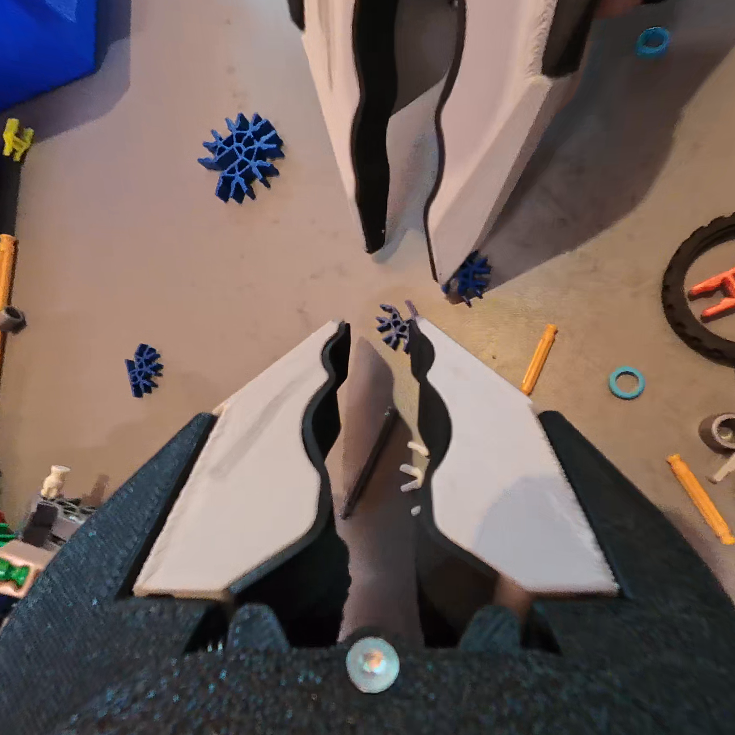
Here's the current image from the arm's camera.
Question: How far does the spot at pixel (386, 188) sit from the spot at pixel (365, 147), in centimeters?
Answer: 1.7 centimetres.

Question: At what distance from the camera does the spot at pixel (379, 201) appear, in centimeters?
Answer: 15.1 centimetres.

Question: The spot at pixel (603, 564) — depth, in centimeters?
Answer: 6.4 centimetres.

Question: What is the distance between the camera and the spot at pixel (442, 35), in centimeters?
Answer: 15.0 centimetres.

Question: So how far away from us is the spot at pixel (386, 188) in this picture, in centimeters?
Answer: 15.0 centimetres.

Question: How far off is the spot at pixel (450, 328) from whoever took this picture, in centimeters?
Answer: 15.6 centimetres.

